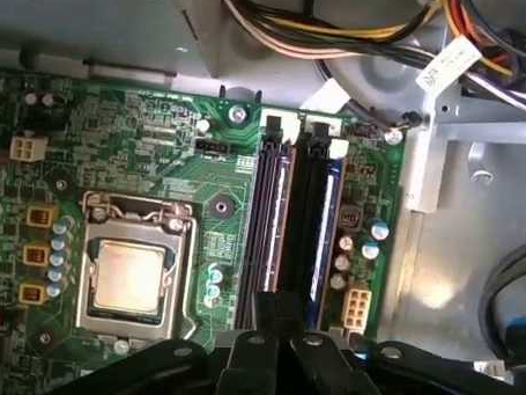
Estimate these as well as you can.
Could a parallel gripper set to 2 cm close around the square processor socket located at (126, 285)? -> No.
Looking at the CPU socket located at (139, 247), how wide is it? -> 4.8 cm.
Let me check the distance from the green motherboard located at (84, 212) to the square processor socket located at (126, 285). -> 3.9 cm.
what depth is the square processor socket located at (126, 285) at -> 21.0 cm.
